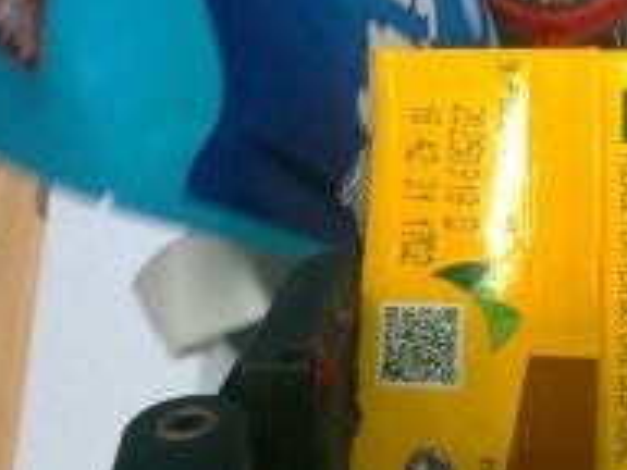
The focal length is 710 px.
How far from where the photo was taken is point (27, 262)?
17.37 inches

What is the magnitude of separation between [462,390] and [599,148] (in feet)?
0.118

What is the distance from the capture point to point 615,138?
8.8 centimetres

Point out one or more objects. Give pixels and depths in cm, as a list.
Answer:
- snack bag (122, 37): 11.9 cm

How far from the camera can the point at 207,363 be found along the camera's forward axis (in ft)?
1.151

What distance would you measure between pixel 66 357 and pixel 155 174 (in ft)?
0.969

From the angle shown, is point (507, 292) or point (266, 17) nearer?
point (507, 292)

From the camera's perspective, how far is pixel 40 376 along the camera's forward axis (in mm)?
390

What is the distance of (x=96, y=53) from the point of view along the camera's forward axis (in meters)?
0.115

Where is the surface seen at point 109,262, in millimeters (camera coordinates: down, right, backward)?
(15, -103, -391)

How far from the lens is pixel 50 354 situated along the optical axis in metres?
0.391

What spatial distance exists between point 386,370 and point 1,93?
62 mm

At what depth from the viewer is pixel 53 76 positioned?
0.356 ft

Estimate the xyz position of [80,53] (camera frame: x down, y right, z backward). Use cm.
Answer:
(-2.6, -3.3, -11.3)

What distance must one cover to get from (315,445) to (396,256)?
2.8cm

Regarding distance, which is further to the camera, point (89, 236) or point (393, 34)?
point (89, 236)

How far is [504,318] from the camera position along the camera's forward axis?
8.8 centimetres

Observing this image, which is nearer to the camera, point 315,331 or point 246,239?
point 315,331
